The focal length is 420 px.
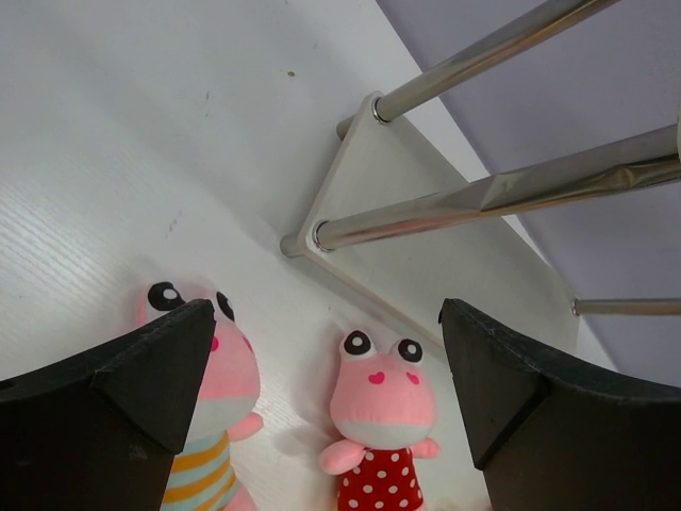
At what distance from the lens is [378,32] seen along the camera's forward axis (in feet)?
1.763

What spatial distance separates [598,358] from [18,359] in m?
0.933

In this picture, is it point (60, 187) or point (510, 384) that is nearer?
point (510, 384)

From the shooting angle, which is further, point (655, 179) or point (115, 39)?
point (115, 39)

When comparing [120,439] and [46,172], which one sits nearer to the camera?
[120,439]

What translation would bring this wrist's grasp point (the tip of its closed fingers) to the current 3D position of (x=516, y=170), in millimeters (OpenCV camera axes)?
(102, -67, 81)

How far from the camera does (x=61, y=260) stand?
12.25 inches

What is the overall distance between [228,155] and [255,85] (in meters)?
0.085

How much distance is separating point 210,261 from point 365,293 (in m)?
0.151

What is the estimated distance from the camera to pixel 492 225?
53.9cm

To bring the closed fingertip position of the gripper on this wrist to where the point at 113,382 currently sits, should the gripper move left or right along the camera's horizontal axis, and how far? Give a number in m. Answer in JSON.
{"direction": "left", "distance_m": 0.042}

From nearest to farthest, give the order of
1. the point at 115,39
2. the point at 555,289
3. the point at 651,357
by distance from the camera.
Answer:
the point at 115,39, the point at 555,289, the point at 651,357

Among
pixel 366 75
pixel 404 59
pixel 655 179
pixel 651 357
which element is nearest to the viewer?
pixel 655 179

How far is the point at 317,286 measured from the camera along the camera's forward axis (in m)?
0.448

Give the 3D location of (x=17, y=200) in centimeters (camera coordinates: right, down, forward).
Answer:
(-23.7, -4.4, 29.9)

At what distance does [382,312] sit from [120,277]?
0.935 feet

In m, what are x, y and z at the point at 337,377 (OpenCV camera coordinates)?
(-0.006, 0.125, 0.452)

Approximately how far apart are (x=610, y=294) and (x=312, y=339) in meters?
0.594

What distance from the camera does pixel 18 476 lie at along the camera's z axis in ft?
0.208

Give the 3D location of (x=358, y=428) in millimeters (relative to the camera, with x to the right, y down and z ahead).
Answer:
(14, 156, 388)

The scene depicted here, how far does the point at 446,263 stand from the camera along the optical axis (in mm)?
477

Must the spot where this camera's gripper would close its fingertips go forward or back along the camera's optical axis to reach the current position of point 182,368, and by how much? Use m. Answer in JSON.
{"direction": "back", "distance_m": 0.028}

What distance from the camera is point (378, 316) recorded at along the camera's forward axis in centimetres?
49.5

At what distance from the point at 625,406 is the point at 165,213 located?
0.367 meters

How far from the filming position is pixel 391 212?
0.305 metres

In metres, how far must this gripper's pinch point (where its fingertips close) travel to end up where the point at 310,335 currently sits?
0.296

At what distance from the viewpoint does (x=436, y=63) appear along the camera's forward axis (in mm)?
569
